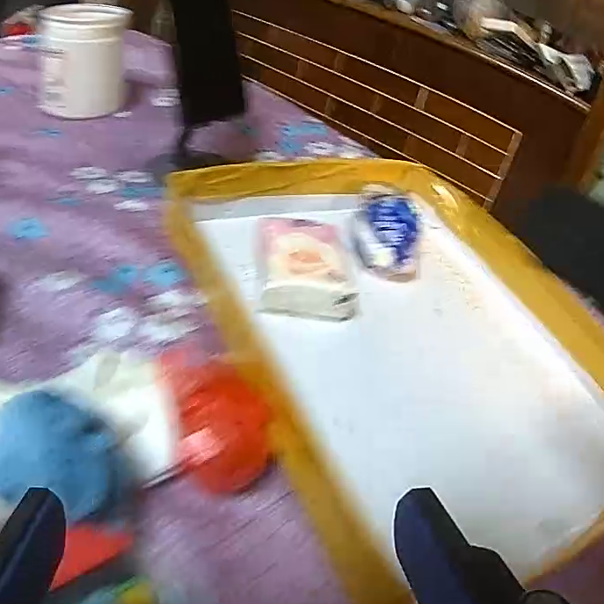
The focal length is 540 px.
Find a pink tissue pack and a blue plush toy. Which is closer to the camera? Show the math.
Pink tissue pack: pixel (309, 269), depth ≈ 31.5 cm
Blue plush toy: pixel (49, 446), depth ≈ 17.5 cm
Compare the depths: 17.5 < 31.5
Closer: blue plush toy
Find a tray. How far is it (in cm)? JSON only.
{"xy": [418, 374], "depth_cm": 30.6}
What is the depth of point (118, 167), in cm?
42.4
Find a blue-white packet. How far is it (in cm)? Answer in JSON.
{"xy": [387, 234], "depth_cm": 36.1}
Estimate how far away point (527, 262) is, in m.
0.350
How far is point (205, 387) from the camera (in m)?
0.237
